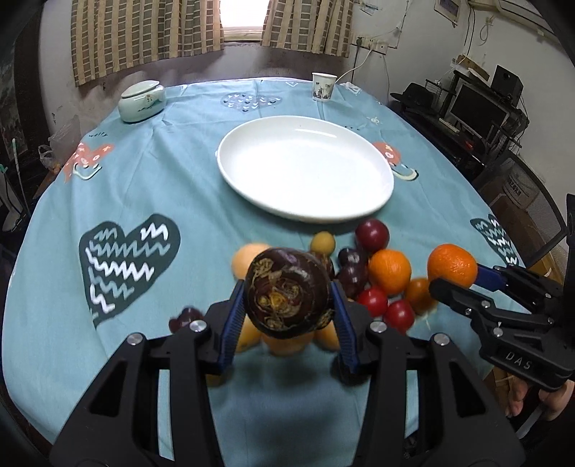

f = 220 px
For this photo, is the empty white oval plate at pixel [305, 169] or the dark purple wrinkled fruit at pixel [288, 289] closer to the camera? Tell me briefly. the dark purple wrinkled fruit
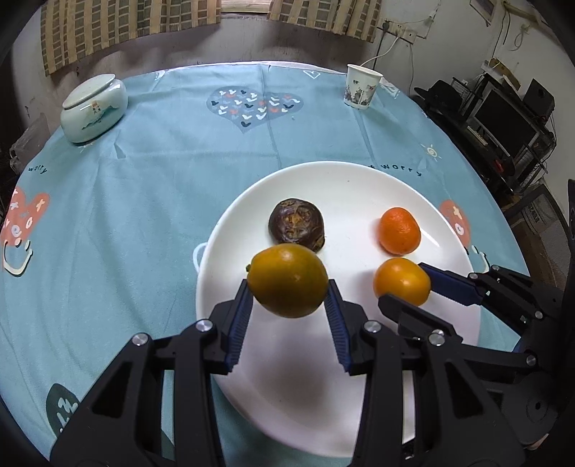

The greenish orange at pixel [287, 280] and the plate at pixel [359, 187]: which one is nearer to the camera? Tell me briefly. That's the greenish orange.
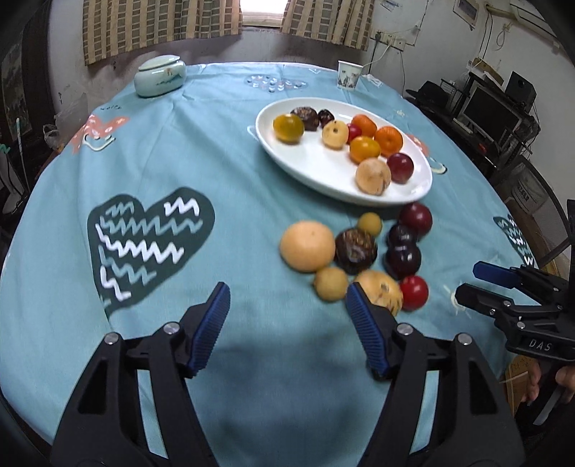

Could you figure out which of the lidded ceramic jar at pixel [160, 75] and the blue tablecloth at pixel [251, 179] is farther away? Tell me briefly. That would be the lidded ceramic jar.
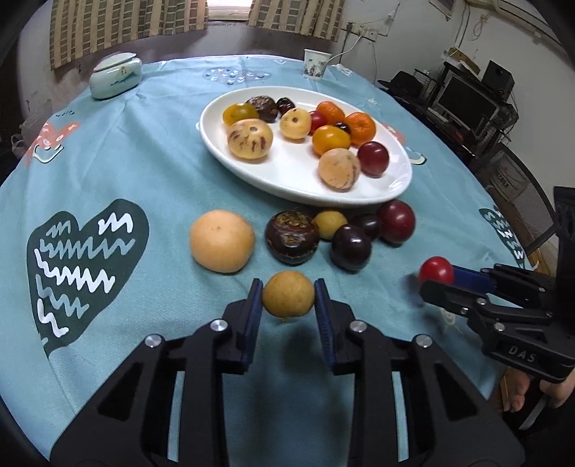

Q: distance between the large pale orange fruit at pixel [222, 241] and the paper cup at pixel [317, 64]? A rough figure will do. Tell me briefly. About 0.55 m, straight-line.
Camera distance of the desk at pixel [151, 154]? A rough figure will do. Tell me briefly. Roughly 0.20 m from the viewpoint.
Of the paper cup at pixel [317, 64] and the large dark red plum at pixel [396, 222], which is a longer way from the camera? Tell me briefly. Farther: the paper cup
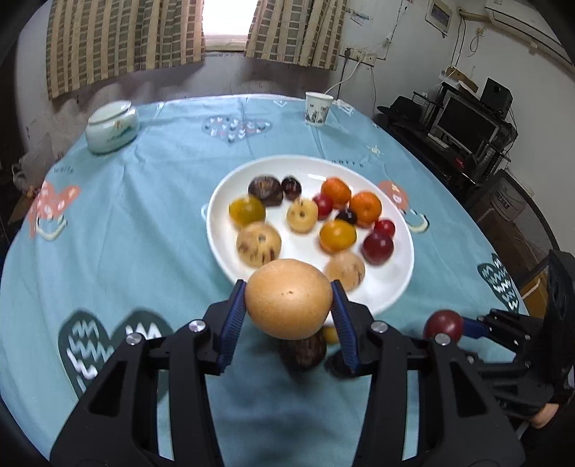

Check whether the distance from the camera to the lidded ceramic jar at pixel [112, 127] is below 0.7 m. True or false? True
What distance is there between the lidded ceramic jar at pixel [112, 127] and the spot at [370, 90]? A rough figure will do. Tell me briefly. It's about 1.36 m.
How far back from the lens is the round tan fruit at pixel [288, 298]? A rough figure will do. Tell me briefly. Somewhere near 0.10 m.
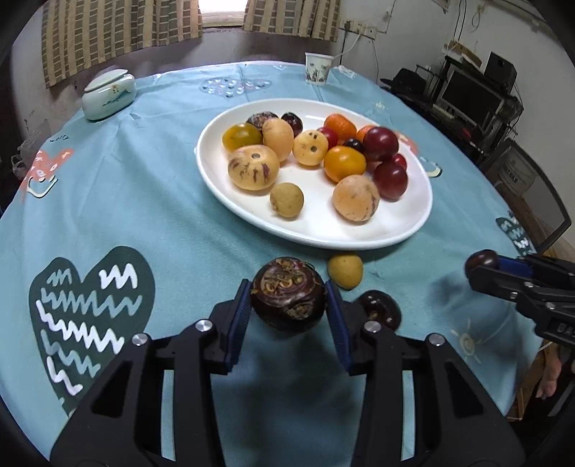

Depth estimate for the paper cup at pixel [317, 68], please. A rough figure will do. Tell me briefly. The paper cup at pixel [317, 68] sits about 0.43 m away.
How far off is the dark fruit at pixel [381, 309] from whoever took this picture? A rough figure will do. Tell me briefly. I'd estimate 0.13 m.
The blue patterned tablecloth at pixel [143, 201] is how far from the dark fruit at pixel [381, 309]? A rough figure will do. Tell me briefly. It comes to 0.22 m.
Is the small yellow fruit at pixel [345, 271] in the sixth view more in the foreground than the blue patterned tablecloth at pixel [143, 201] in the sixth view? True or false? True
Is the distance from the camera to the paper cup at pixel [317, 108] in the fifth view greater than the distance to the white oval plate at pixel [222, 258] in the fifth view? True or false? True
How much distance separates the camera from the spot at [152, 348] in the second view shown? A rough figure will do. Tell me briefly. That's 0.06 m.
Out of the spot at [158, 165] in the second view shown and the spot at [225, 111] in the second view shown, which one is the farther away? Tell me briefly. That would be the spot at [225, 111] in the second view shown.
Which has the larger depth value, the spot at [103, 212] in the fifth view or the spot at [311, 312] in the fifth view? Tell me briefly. the spot at [103, 212] in the fifth view
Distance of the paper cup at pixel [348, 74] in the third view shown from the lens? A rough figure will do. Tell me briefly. It's 0.48 m away.
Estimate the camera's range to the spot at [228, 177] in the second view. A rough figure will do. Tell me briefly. Approximately 0.22 m.
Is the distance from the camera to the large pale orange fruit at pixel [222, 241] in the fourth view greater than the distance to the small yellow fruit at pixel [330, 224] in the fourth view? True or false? False
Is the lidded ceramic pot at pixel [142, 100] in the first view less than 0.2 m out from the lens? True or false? False
